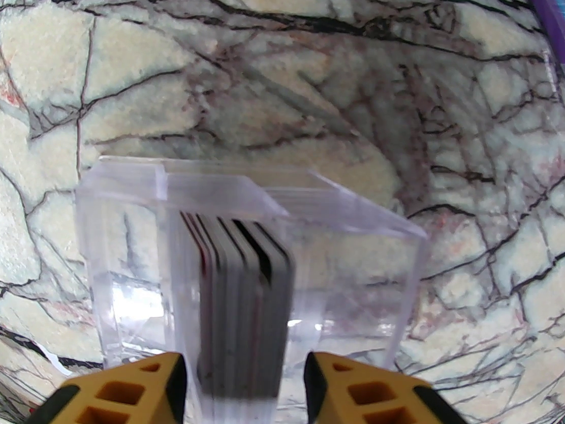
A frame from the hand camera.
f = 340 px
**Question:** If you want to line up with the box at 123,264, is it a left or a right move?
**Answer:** Pretty sure it's left.

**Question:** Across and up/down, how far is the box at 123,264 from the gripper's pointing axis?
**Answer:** Move 6.2 cm left and 2.3 cm down.

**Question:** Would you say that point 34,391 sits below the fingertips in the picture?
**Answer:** Yes.

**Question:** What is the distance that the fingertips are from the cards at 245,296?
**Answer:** It measures 2.9 cm.

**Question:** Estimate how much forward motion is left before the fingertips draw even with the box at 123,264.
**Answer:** 5.6 cm or so.

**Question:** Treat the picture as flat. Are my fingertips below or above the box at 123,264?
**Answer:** In the picture, the fingertips are below the box at 123,264.

